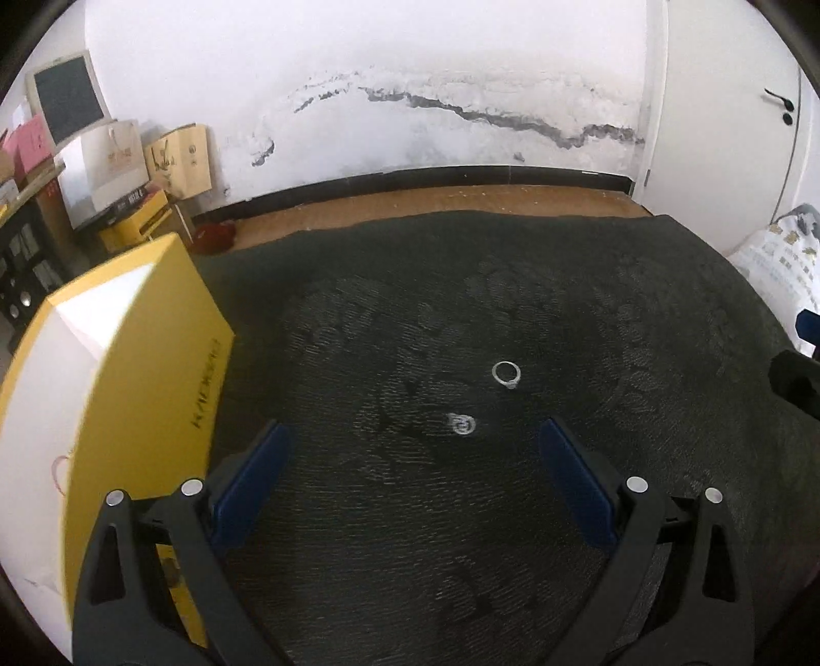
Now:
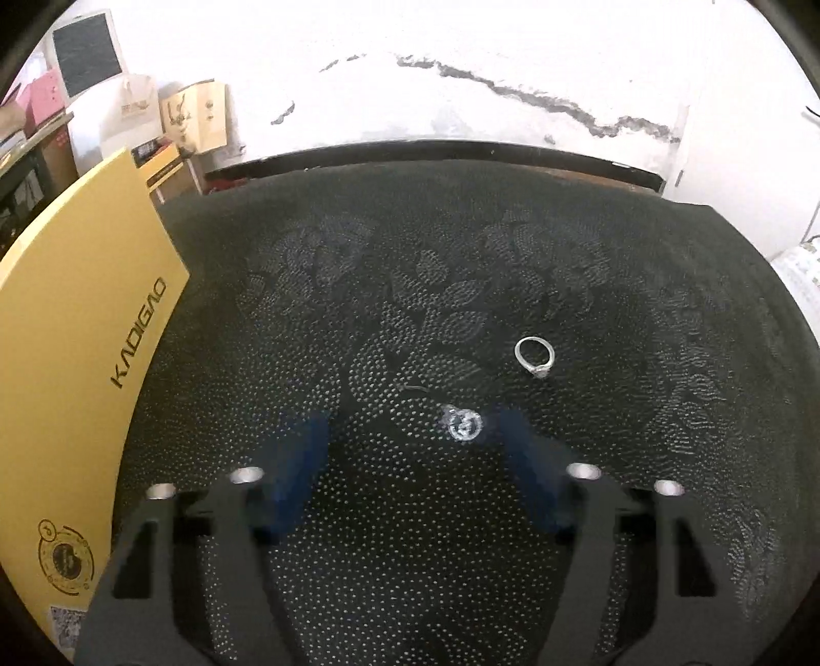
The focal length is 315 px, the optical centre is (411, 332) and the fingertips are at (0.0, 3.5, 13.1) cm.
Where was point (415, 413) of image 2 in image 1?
[430, 421]
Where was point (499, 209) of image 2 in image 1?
[476, 261]
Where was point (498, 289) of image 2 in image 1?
[478, 328]
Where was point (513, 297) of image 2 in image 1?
[489, 333]
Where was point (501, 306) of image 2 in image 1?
[481, 341]
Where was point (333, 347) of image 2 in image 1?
[367, 382]
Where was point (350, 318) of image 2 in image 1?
[375, 361]
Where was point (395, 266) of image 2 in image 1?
[401, 319]
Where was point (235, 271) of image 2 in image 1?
[274, 329]
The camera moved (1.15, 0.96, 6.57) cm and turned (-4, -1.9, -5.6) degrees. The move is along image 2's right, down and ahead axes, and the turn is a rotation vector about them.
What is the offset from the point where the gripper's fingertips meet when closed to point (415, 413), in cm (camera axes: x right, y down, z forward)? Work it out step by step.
In image 1: (430, 421)
Lens distortion: small
With the camera's turn undone = (430, 421) rotated by (4, 1.9, 5.6) degrees = (432, 400)
Shift in x = 432 - 415 = 17 px
Pixels from centre = 432 - 411 = 21 px
Depth = (focal length × move right - pixels from centre × move ahead) / shift = (315 × 1.15 - 21 × 6.57) / 17 = (362.25 - 137.97) / 17 = 224.28 / 17 = 13.2 cm
Right of the camera = (x - centre x) × depth / focal length = (415 - 411) × 13.2 / 315 = 0.2 cm
Down from the camera = (y - centre y) × depth / focal length = (413 - 332) × 13.2 / 315 = 3.4 cm
Offset = (right, down, depth) - fingertips = (0.2, 3.4, 13.2) - (0.0, 3.5, 13.1) = (0.2, -0.1, 0.1) cm
Between the fingers? yes
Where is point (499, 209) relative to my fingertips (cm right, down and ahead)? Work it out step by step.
In image 1: (476, 261)
Lens distortion: too large to triangulate
Depth ≈ 21.4 cm
Right of the camera ≈ 6.6 cm
Down from the camera ≈ -9.2 cm
Offset = (right, down, depth) - fingertips = (6.6, -9.2, 21.4) - (0.0, 3.5, 13.1) = (6.6, -12.7, 8.3) cm
Between the fingers? no
